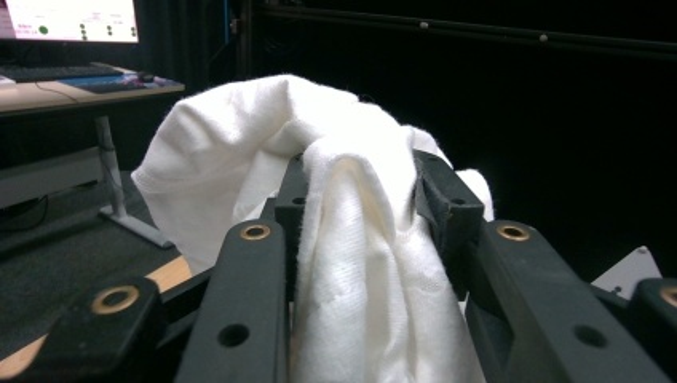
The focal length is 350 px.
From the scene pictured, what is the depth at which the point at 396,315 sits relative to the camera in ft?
0.259

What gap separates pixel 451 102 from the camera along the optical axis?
1.092 meters

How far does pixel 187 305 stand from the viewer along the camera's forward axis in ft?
0.237

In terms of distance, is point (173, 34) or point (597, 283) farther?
point (173, 34)

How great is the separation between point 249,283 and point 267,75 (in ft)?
4.935

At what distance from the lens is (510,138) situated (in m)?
1.024

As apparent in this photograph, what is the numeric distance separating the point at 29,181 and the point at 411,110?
153.2 cm

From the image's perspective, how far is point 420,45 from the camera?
1096mm

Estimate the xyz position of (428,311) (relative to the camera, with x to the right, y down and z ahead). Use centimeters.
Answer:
(2.1, 2.8, 8.0)

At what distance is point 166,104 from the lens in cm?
126.7

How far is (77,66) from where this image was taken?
145.0 cm

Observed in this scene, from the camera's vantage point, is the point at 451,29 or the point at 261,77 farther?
the point at 261,77

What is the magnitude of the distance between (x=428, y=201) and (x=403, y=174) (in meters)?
0.011

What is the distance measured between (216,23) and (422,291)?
280.4 centimetres

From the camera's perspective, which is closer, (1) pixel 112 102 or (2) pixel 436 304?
(2) pixel 436 304

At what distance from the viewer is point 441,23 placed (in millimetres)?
1037

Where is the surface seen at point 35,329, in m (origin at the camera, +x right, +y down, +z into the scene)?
(-0.976, 0.451, 1.114)
